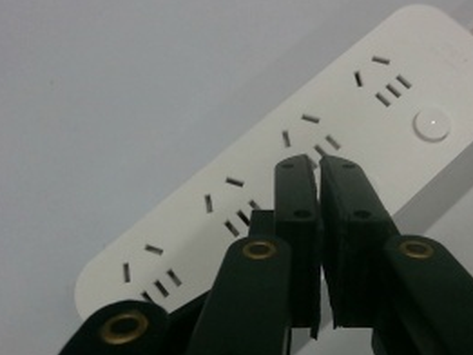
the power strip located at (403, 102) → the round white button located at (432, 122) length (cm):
1.5
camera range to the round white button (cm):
16.3
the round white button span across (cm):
1.5
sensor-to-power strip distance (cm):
16.8
